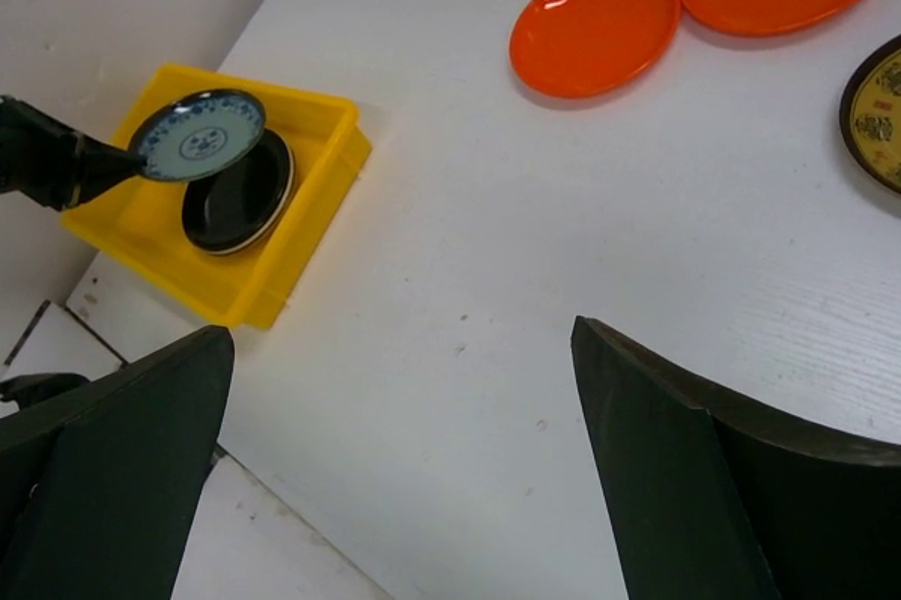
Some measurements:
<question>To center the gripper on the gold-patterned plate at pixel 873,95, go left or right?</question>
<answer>Right.</answer>
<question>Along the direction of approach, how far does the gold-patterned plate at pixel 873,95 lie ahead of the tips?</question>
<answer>26.0 centimetres.</answer>
